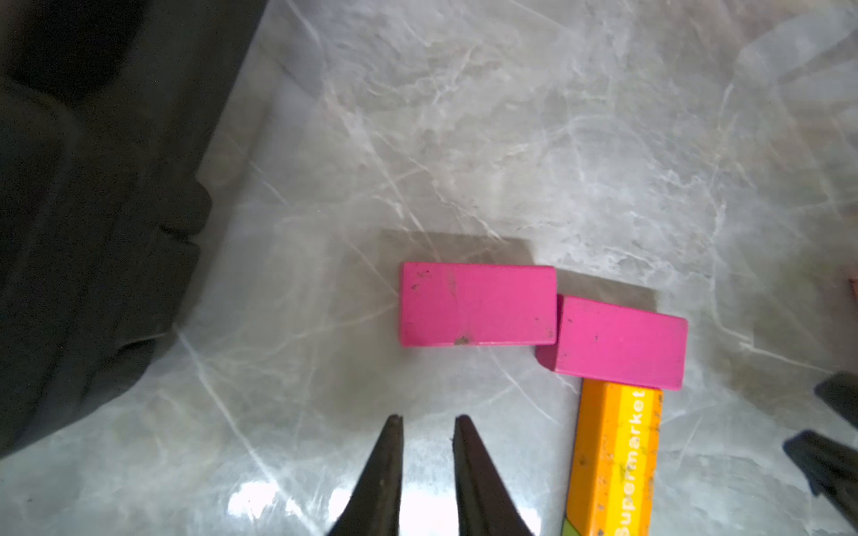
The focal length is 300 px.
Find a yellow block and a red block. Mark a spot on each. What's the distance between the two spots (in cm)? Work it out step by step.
Yellow block: pixel (609, 507), depth ~ 11.8 cm
Red block: pixel (466, 304), depth ~ 11.0 cm
Gap in the image plane ~ 9.5 cm
Depth gap = 11.8 - 11.0 = 0.8 cm
Total distance = sqrt(gap in the image plane**2 + depth gap**2) = sqrt(9.5**2 + 0.8**2) = 9.5 cm
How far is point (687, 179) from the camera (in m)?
0.149
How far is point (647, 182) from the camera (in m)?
0.144
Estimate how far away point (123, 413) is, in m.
0.102
